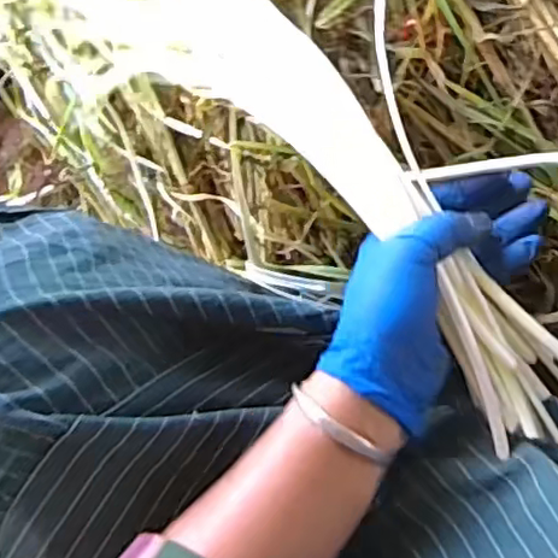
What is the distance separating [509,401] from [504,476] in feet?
0.114

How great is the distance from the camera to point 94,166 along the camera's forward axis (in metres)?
0.745

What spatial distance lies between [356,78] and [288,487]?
0.870 feet

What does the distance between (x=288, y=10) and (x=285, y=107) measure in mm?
119

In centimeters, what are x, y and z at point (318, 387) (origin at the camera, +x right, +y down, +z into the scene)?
(2.0, 5.0, 34.7)

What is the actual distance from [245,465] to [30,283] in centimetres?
13.9

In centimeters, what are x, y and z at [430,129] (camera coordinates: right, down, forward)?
(10.0, -9.8, 46.3)

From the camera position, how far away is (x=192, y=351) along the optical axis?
1.318 ft

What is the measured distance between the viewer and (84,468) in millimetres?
372

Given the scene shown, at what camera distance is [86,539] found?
386 millimetres

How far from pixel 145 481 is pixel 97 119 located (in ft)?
1.447

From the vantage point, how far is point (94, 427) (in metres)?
0.366

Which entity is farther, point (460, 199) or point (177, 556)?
point (460, 199)

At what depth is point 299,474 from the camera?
33.5 centimetres

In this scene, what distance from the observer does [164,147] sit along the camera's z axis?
0.634 meters

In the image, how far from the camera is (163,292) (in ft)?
1.276

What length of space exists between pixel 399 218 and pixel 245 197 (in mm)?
196

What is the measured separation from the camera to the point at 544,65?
42.3 centimetres

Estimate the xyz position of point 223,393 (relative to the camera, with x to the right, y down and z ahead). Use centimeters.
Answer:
(-2.8, 6.0, 40.7)
